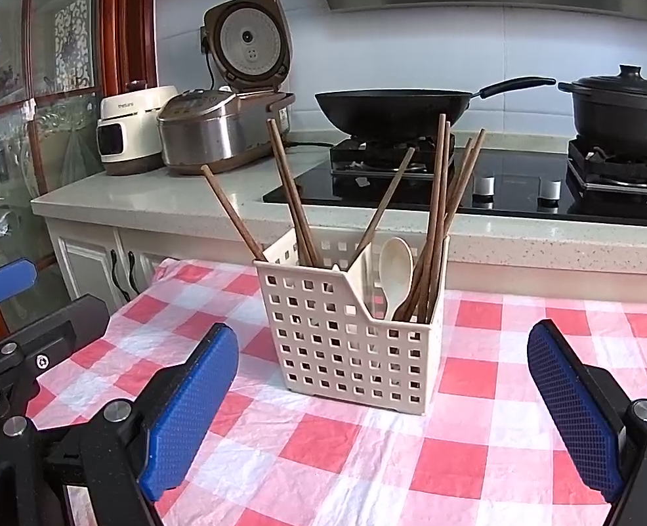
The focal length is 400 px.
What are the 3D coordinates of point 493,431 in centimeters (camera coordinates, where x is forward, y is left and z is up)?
(31.0, -14.1, -15.1)

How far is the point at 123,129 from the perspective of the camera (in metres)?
0.937

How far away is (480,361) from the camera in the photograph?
398 mm

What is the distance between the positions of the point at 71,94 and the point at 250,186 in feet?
3.103

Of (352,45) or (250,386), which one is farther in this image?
(352,45)

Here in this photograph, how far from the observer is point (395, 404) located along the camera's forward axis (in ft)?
1.138

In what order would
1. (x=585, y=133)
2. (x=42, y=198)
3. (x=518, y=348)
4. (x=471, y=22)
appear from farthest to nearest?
(x=42, y=198) > (x=471, y=22) > (x=585, y=133) > (x=518, y=348)

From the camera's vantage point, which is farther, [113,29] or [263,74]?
[113,29]

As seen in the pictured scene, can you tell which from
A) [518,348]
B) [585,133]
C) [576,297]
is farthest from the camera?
[585,133]

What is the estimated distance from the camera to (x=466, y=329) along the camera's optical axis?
45.1 cm

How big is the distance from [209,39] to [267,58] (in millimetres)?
196

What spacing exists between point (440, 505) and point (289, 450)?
135mm

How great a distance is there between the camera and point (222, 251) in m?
0.667

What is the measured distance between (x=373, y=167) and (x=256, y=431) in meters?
0.522

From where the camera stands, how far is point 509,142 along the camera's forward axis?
89.6cm

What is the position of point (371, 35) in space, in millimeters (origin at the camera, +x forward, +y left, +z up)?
(941, -112, 593)

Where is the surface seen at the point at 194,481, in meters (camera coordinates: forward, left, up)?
(0.298, 0.115, -0.186)

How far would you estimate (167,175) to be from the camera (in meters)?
0.953

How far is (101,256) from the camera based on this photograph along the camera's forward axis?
33.85 inches

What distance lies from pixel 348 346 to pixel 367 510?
0.137 meters

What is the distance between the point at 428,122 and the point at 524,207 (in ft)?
0.801

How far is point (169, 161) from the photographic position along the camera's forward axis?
893 millimetres

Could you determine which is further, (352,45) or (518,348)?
(352,45)
